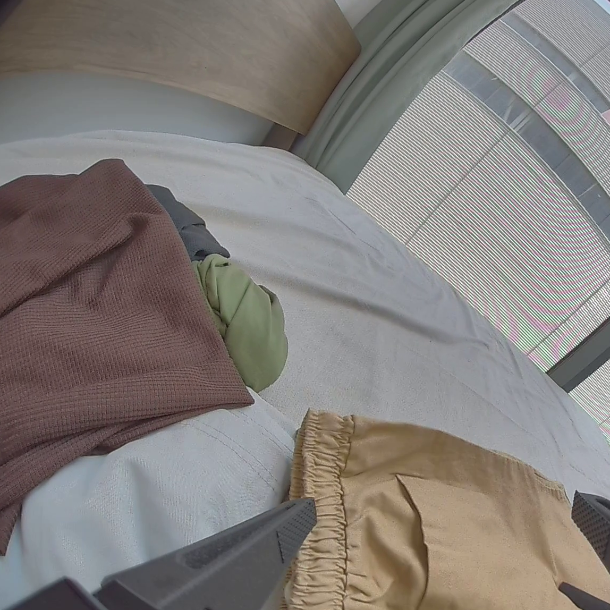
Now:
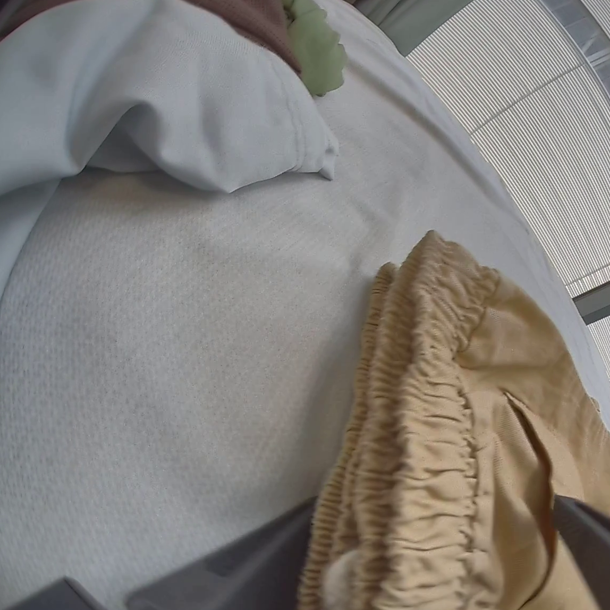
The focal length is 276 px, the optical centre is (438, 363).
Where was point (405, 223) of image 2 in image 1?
hidden
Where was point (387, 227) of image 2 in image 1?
hidden
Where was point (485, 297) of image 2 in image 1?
moved
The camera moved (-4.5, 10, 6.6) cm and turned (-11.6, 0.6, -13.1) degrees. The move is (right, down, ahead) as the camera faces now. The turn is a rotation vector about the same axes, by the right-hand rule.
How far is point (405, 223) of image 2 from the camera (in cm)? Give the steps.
In image 1: hidden, so can't triangulate
Depth ≈ 17.2 cm
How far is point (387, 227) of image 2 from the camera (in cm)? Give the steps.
In image 1: hidden, so can't triangulate
Depth ≈ 15.5 cm
